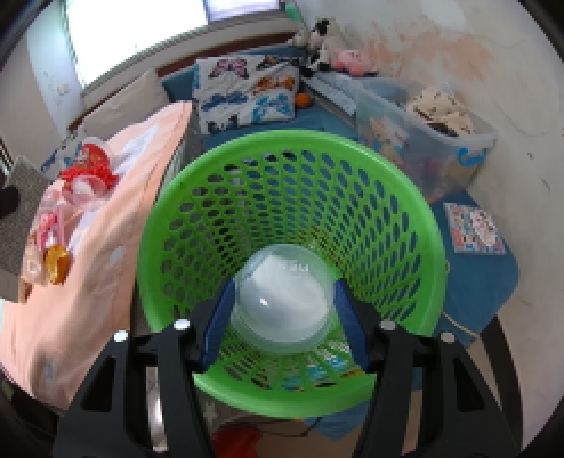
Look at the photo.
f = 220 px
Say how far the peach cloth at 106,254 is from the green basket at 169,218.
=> around 9.9 cm
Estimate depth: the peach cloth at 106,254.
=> around 18.4 cm
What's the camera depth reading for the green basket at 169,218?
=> around 19.1 cm
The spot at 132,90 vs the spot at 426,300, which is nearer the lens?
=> the spot at 426,300
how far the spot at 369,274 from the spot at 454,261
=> around 33.5 cm
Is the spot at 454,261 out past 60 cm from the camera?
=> no
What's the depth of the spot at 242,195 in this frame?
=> around 27.2 cm
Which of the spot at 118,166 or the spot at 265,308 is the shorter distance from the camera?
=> the spot at 265,308
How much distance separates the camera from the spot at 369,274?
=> around 27.4 cm
